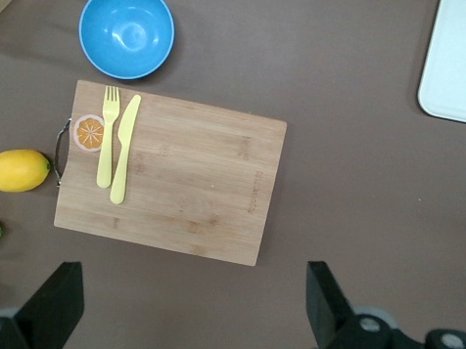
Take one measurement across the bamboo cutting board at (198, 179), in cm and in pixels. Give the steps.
Real size: about 32.1 cm
Edges: (69, 152), (270, 195)
Size in pixels = sqrt((270 - 69)^2 + (195 - 152)^2) = 206 px
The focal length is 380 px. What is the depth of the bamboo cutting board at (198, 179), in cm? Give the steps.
Distance = focal length * real size / size in pixels = 380 * 32.1 / 206 = 59.2 cm
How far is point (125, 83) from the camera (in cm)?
59.2
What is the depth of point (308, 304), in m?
0.145
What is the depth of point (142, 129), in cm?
58.6
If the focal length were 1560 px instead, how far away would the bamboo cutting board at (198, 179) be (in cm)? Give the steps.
Distance = focal length * real size / size in pixels = 1560 * 32.1 / 206 = 243.1 cm
